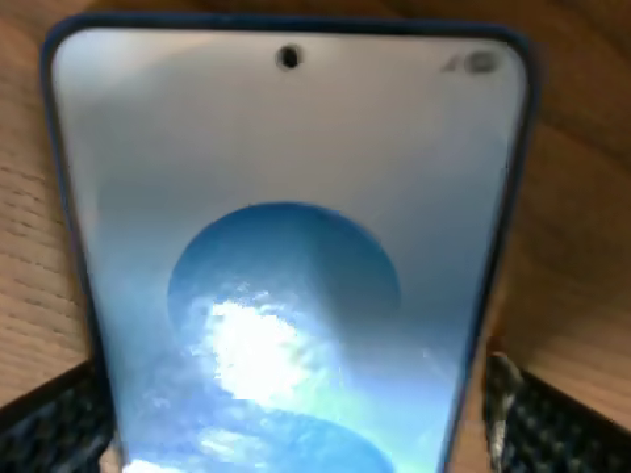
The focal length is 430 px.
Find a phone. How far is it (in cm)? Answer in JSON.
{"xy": [289, 150], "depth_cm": 7.4}
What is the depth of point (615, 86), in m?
0.07
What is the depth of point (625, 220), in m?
0.08
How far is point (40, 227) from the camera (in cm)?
8.1
